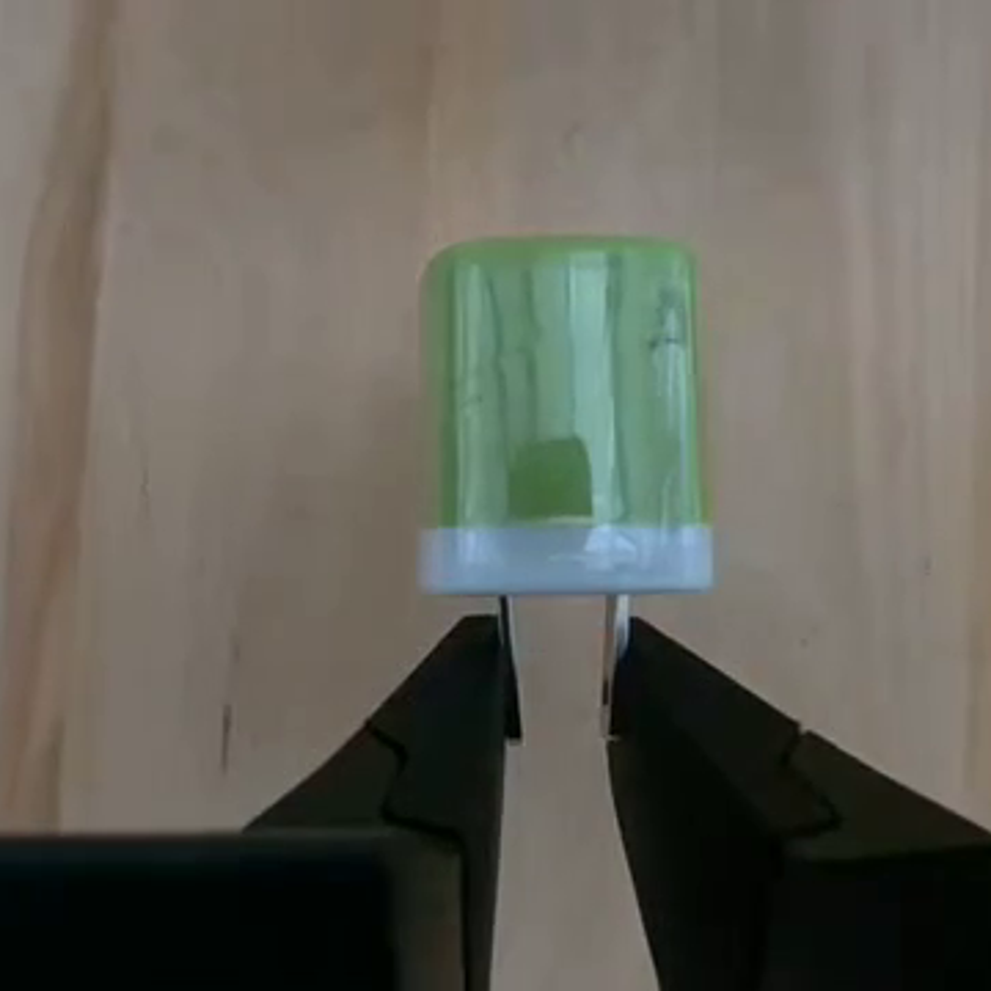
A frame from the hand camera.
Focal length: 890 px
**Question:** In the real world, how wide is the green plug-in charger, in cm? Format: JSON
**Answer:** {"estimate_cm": 2.3}

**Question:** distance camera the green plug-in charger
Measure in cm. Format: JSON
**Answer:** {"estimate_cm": 7.3}

